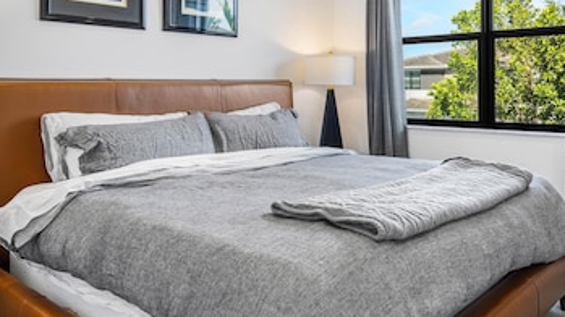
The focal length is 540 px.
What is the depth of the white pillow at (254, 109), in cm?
378.5
